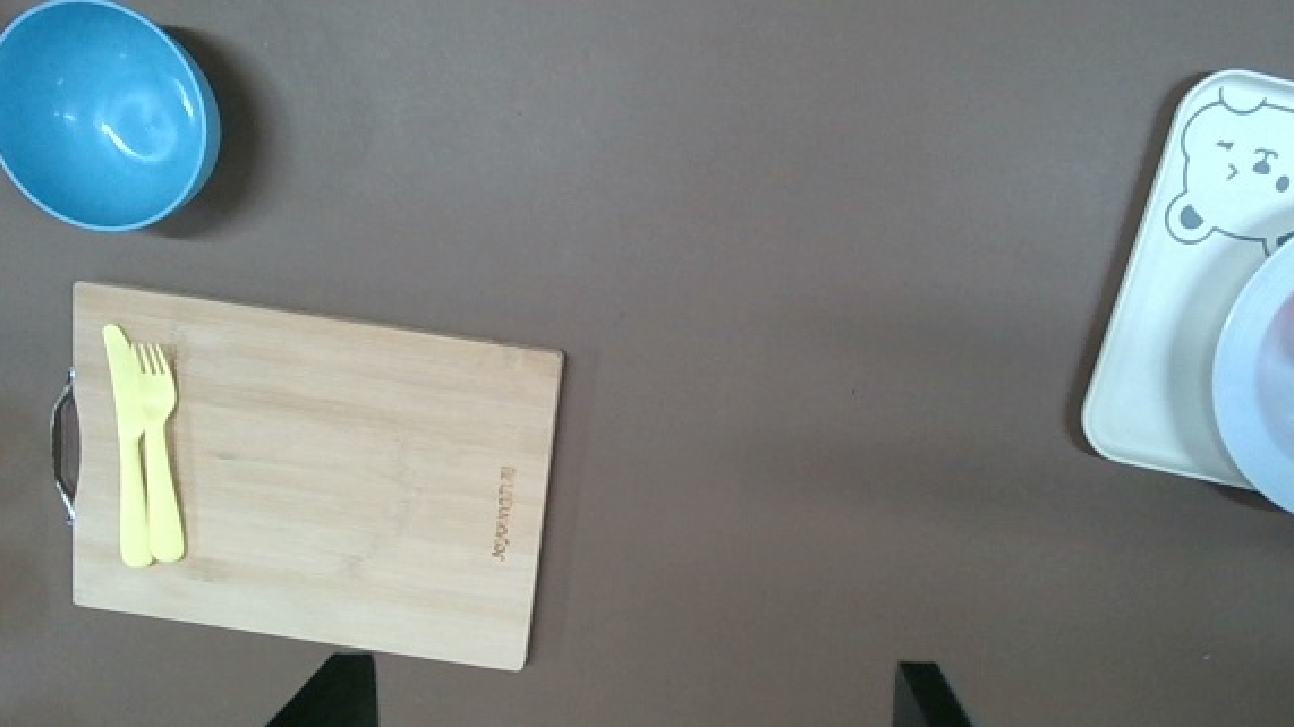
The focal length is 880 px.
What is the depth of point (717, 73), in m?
0.566
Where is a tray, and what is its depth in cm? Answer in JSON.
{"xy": [1265, 155], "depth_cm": 57.3}
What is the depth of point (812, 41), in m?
0.562
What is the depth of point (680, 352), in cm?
60.3
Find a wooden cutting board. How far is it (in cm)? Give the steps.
Pixel: (359, 465)
Edges: (83, 444), (542, 512)
Apparent size = √((542 - 83)² + (512 - 444)²) = 464 px
Actual size ≈ 32.4 cm
Distance = focal length · actual size / apparent size = 880 · 32.4 / 464 = 61.4 cm
